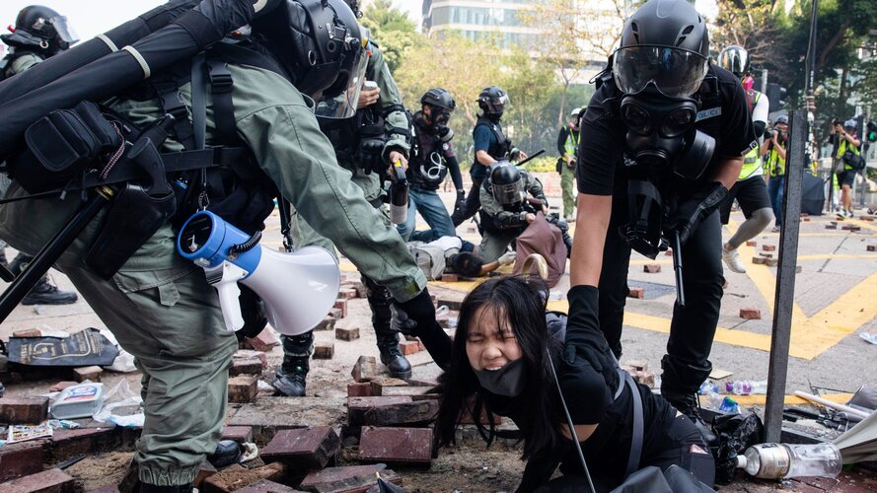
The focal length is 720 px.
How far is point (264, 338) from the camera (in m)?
4.750
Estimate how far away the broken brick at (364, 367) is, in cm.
385.0
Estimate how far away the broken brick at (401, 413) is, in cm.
317.8
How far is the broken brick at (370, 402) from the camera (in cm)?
326.2
